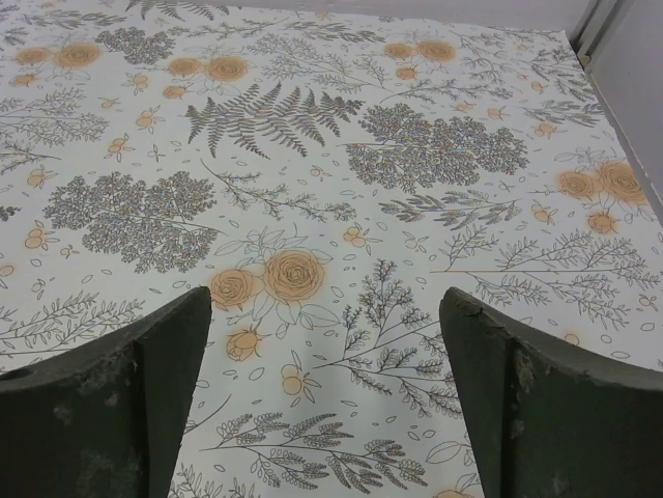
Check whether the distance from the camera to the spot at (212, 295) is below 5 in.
No.

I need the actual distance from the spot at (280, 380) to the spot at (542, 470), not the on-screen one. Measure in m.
0.167 m.

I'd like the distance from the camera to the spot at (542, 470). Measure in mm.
82 mm.

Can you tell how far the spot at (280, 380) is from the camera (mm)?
230 mm.

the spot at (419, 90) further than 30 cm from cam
Yes.

